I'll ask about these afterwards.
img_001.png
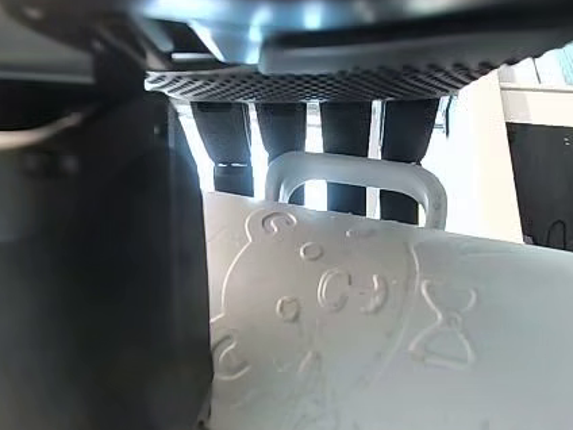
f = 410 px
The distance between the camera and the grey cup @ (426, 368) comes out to seven centimetres.
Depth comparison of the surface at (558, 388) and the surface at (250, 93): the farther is the surface at (250, 93).
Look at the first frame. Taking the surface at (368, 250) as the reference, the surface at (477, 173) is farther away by thirty-six centimetres.
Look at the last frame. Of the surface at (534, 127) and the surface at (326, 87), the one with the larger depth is the surface at (534, 127).
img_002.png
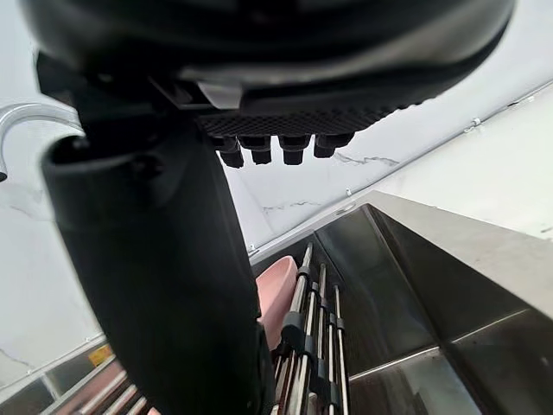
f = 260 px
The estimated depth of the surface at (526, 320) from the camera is six centimetres.
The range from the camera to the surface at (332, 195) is forty-six centimetres.
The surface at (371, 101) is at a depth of six centimetres.
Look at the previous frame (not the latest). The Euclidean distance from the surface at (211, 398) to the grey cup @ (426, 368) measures four centimetres.
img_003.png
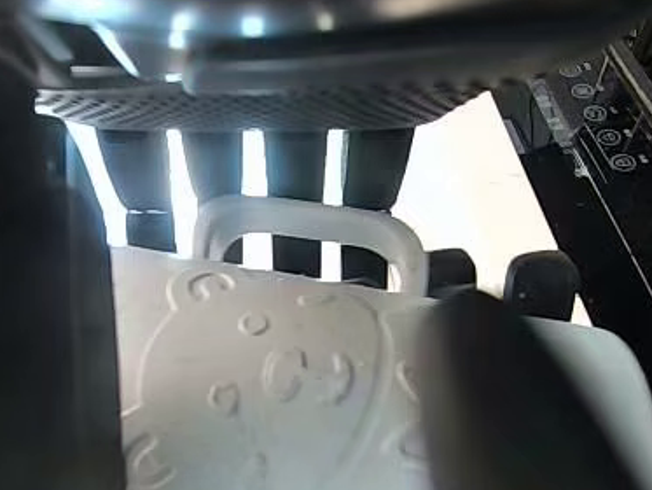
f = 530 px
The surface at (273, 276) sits nine centimetres from the camera.
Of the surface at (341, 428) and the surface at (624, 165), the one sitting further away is the surface at (624, 165).
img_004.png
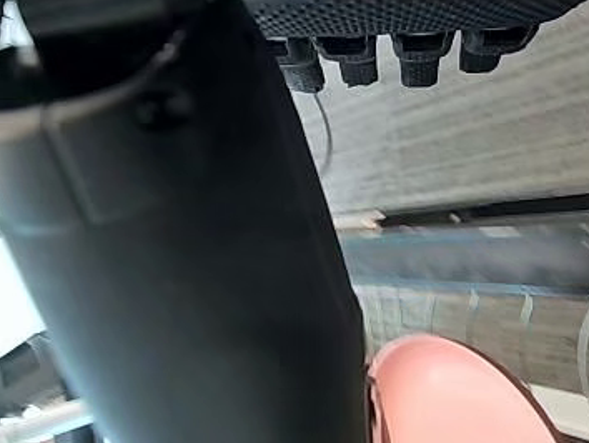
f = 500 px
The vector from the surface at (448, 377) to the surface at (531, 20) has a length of thirty centimetres.
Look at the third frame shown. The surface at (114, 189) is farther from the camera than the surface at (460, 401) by five centimetres.
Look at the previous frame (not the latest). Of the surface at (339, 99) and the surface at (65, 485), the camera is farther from the surface at (339, 99).
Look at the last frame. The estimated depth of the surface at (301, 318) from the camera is six centimetres.
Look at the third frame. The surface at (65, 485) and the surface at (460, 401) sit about five centimetres from each other.
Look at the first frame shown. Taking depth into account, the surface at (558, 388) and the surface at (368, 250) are four centimetres apart.
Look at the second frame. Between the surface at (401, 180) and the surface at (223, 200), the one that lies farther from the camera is the surface at (401, 180).
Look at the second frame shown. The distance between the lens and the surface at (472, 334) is thirteen centimetres.
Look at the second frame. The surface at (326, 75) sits five centimetres from the camera.
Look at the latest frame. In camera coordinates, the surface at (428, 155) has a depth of ninety-two centimetres.
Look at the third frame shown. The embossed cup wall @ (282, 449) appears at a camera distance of seven centimetres.
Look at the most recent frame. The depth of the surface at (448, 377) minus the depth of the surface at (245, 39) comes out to twenty-eight centimetres.
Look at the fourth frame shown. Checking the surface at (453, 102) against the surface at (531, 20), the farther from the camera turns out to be the surface at (453, 102).
